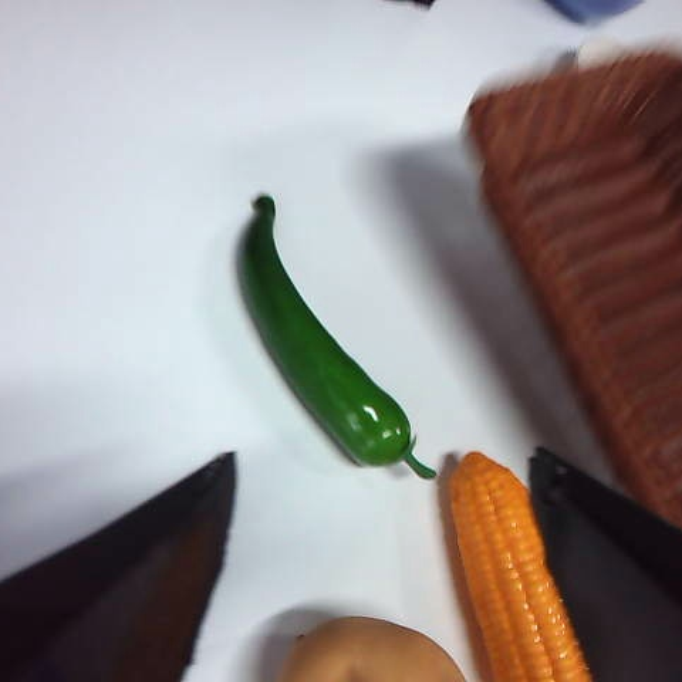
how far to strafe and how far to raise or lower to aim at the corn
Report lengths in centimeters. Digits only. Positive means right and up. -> [5.7, -12.3]
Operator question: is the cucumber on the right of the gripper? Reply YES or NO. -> NO.
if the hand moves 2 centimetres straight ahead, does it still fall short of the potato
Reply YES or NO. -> YES.
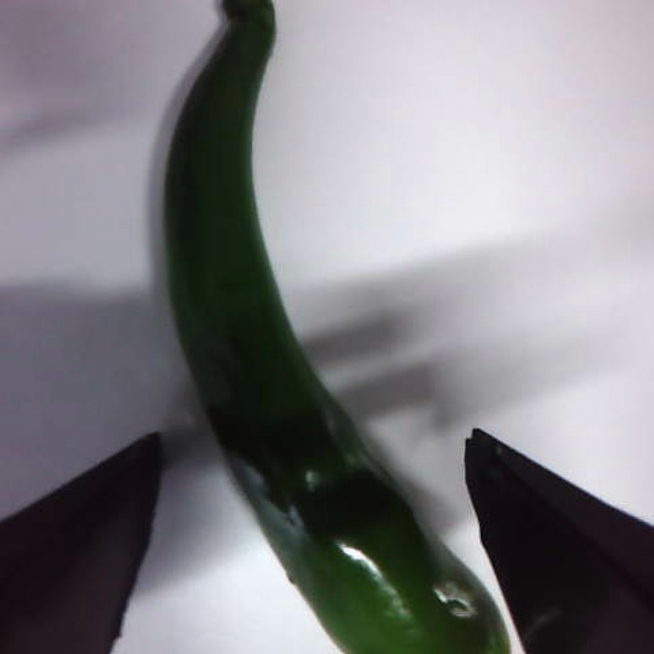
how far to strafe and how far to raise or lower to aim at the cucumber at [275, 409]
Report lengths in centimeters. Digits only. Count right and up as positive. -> [-0.7, 1.5]
